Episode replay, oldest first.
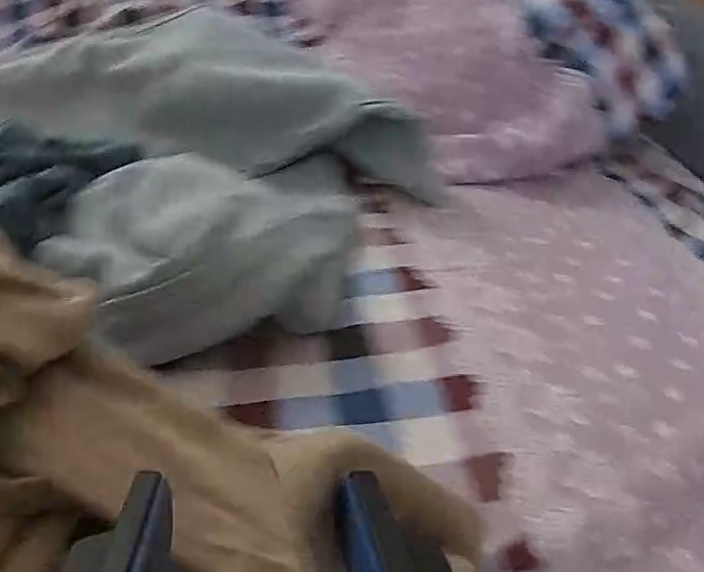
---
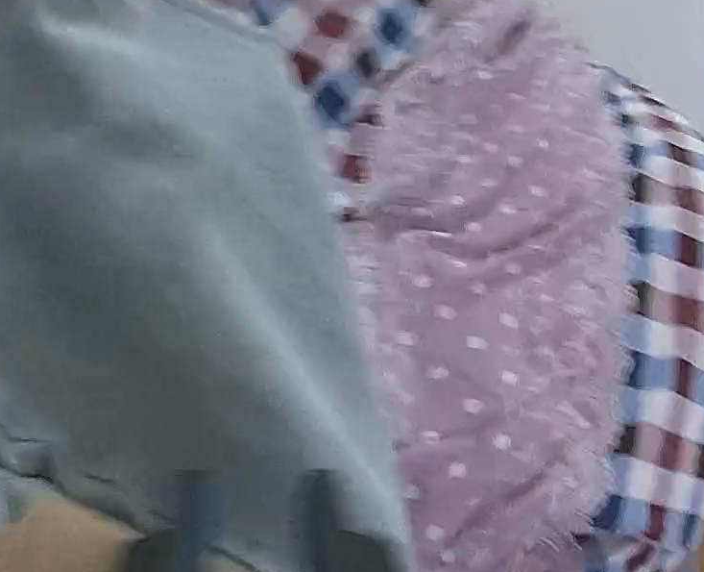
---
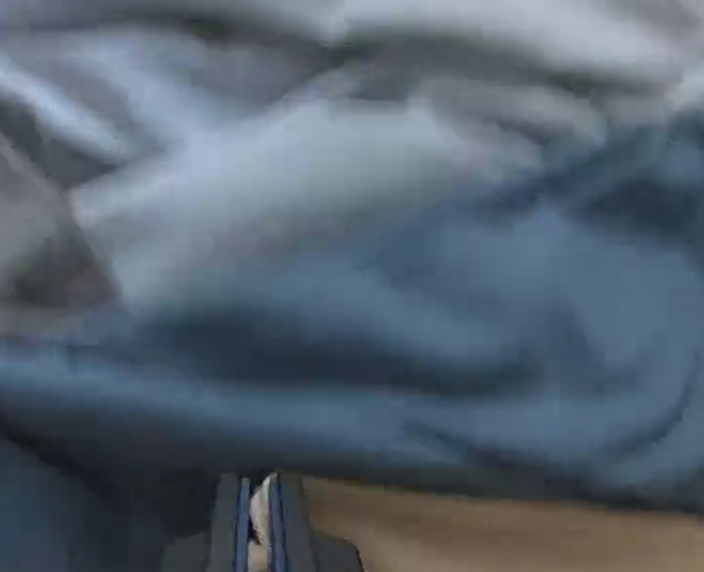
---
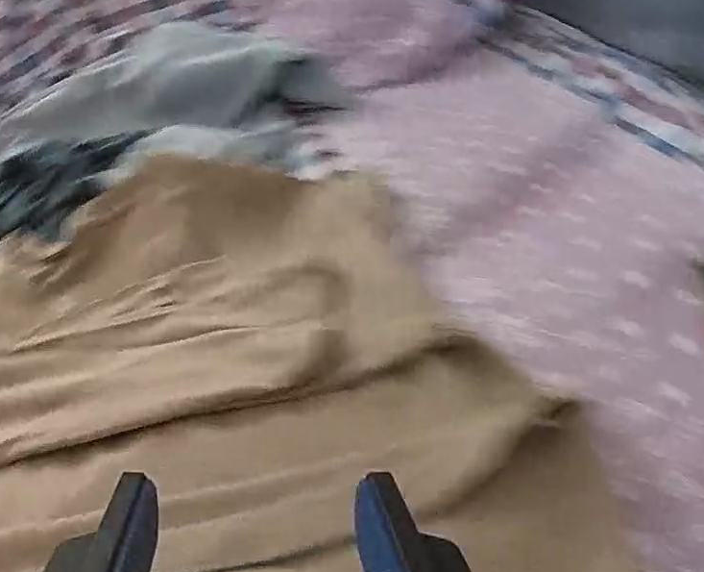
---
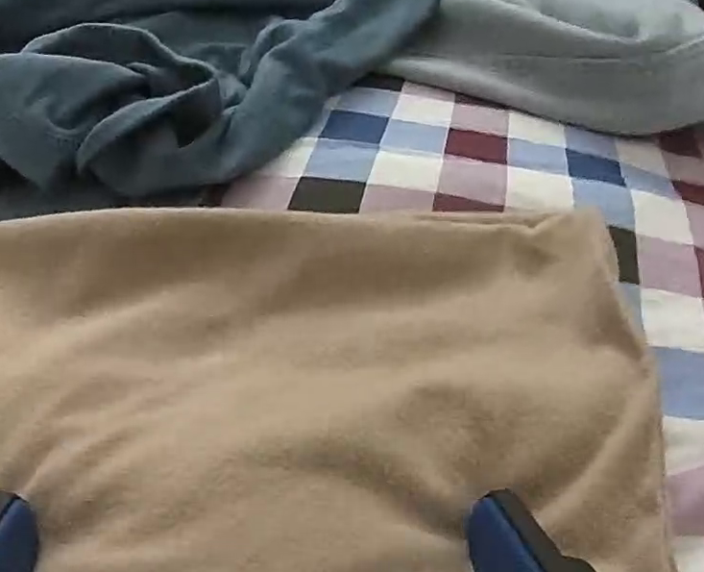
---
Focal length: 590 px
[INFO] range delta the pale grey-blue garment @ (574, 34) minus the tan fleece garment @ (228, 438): 0.119 m
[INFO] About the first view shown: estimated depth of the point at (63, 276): 0.287 m
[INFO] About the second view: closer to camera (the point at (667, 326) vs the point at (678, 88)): the point at (667, 326)
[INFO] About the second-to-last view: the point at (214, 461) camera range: 0.253 m
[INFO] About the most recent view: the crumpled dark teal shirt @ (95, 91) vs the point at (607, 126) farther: the point at (607, 126)
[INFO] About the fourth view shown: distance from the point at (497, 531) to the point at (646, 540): 0.059 m
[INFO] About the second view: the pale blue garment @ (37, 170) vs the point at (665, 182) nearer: the pale blue garment @ (37, 170)
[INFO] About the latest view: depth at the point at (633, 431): 0.113 m
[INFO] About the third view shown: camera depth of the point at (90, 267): 0.189 m
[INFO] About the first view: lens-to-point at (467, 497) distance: 0.218 m
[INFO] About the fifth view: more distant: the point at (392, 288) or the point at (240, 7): the point at (240, 7)
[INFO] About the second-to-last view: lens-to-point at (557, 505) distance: 0.205 m
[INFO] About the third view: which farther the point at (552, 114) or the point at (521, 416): the point at (552, 114)
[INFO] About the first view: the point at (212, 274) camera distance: 0.264 m
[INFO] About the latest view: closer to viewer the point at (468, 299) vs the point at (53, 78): the point at (468, 299)
